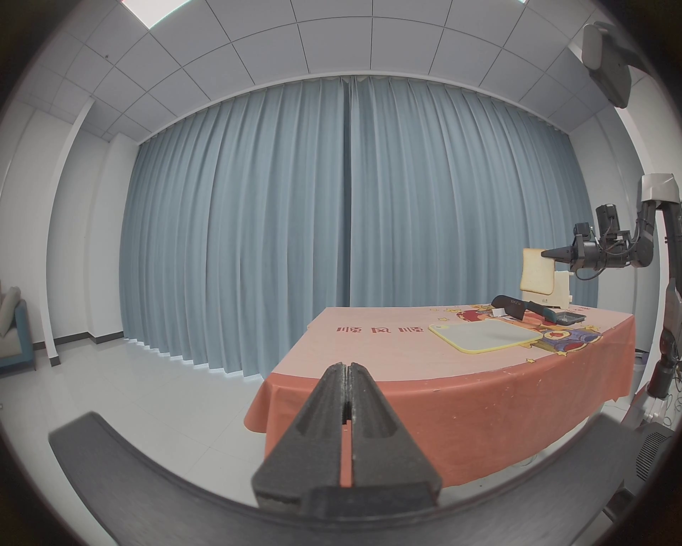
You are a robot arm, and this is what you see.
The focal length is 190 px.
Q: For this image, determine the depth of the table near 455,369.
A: It's roughly 0.248 metres from the lens.
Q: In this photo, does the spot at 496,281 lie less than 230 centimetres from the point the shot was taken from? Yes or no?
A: Yes
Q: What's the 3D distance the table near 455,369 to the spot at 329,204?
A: Straight line: 1.266 metres.
